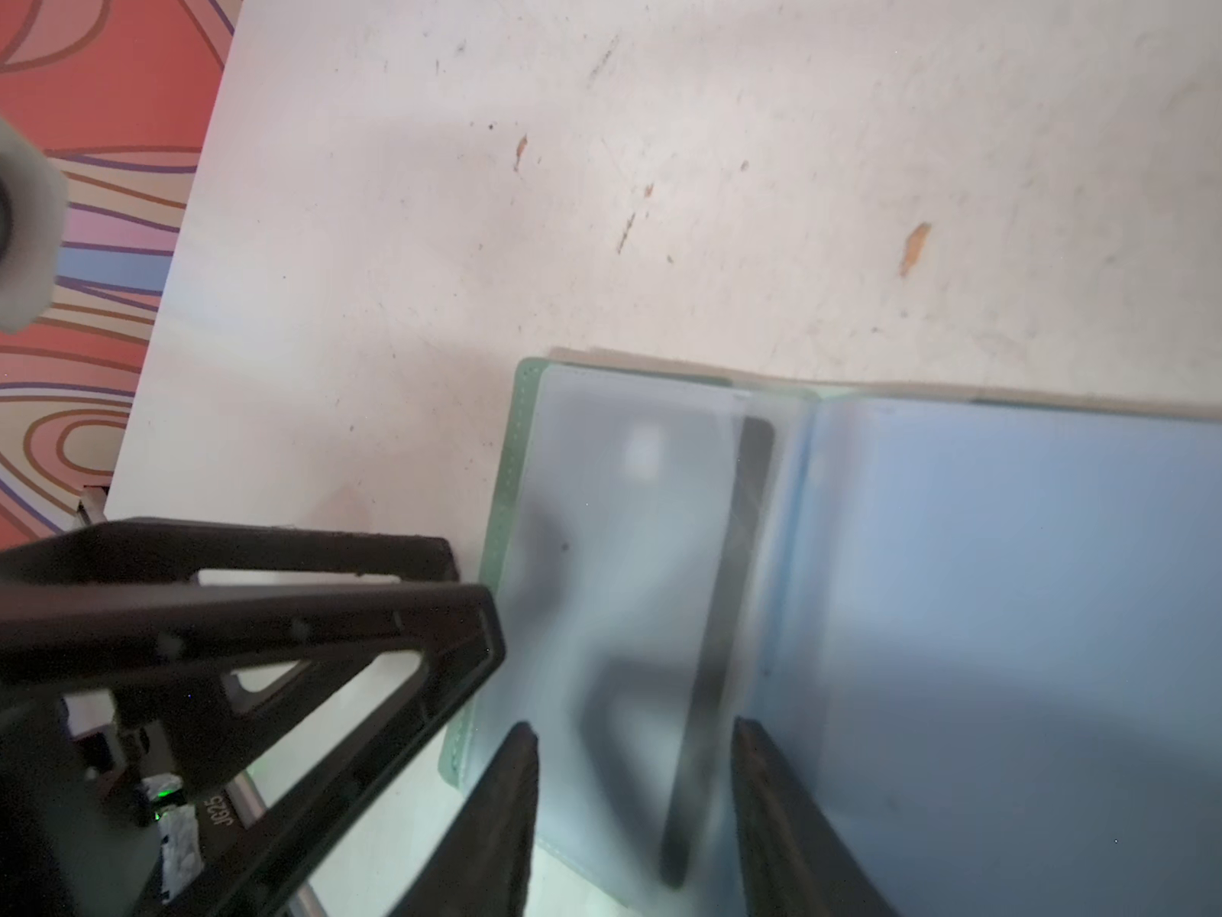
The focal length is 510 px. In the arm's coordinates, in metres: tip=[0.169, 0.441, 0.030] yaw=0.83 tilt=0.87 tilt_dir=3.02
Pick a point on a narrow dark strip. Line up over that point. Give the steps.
Narrow dark strip: at (725, 620)
Spot straight below the gripper: (651, 735)
Gap right in the image ≈ 0.018 m
Gap up in the image ≈ 0.022 m
Image right, in the arm's axes = (cos(yaw), sin(yaw)) = (cos(0.83), sin(0.83)) = (0.675, 0.738)
Image up, in the arm's axes = (-sin(yaw), cos(yaw)) = (-0.738, 0.675)
Move = gap right × image right + gap up × image up = 0.018 × (0.675, 0.738) + 0.022 × (-0.738, 0.675) = (-0.004, 0.028) m
Target = tip + move = (0.169, 0.441) + (-0.004, 0.028) = (0.165, 0.469) m
Length of the move = √((-0.004)² + 0.028²) = 0.028 m
Lined up to begin with (within 0.02 m)? 0.028 ≥ 0.02, so no
